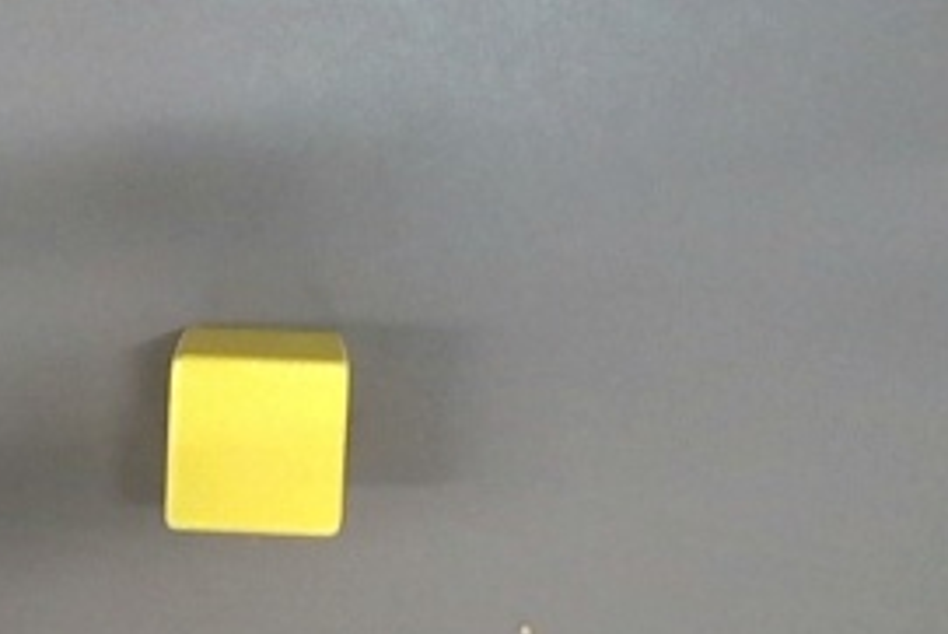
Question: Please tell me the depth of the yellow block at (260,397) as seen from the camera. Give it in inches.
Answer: approx. 14.8 in

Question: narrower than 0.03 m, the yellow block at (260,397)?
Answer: no

